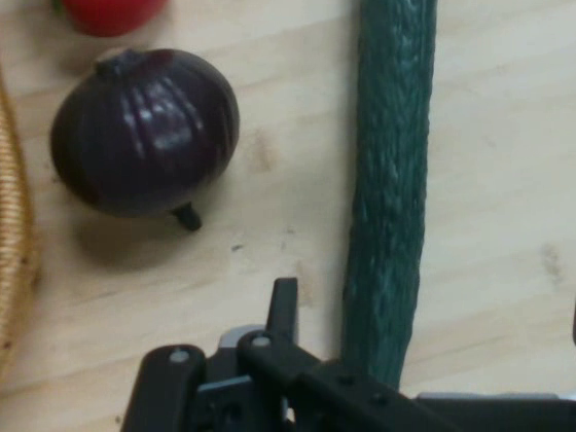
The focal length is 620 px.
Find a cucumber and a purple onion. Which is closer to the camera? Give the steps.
Cucumber: pixel (391, 153), depth ≈ 28.3 cm
Purple onion: pixel (144, 132), depth ≈ 24.9 cm
Comparison: 24.9 < 28.3
Answer: purple onion
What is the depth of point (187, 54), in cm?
28.0
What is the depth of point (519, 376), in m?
0.303
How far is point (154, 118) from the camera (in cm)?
25.0
